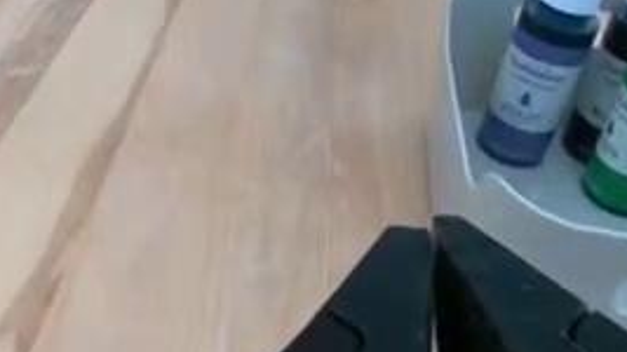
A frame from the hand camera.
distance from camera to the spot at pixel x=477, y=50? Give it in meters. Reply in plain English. Roughly 0.369 m from the viewpoint.
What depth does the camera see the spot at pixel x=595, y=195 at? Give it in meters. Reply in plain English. Close to 0.343 m.
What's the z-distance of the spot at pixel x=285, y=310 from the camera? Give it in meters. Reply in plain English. It's 0.274 m away.
